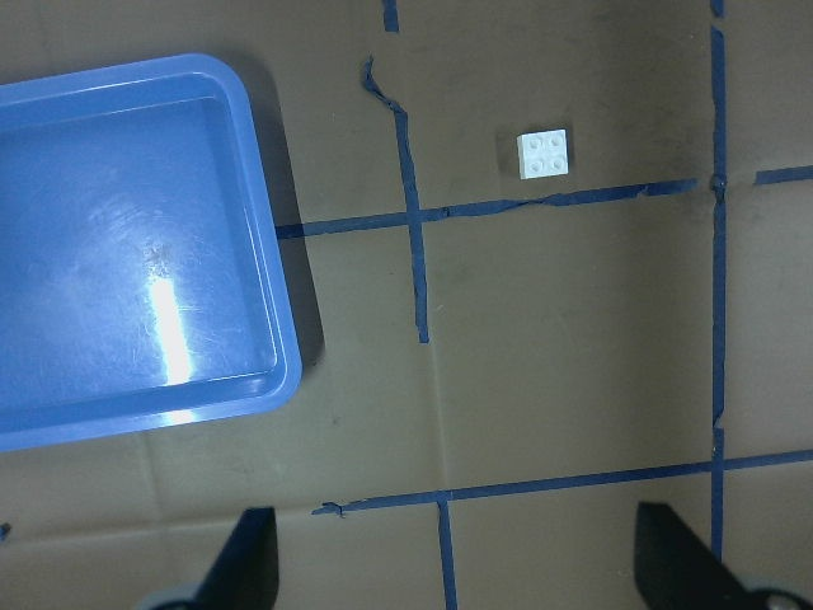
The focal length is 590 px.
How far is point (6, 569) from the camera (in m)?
0.521
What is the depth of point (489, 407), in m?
0.491
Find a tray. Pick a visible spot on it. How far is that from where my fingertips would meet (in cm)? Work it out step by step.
Where the fingertips would meet: at (452, 517), depth ~ 16.0 cm
Tray: at (126, 240), depth ~ 45.8 cm
Ahead = object depth - fingertip depth = 45.8 - 16.0 = 29.8 cm
Right of the fingertips ~ -23.1 cm
Down from the fingertips ~ -10.7 cm
Straight-line distance = sqrt(ahead**2 + right**2 + down**2) = sqrt(29.8**2 + (-23.1)**2 + (-10.7)**2) = 39.2 cm
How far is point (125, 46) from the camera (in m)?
0.429
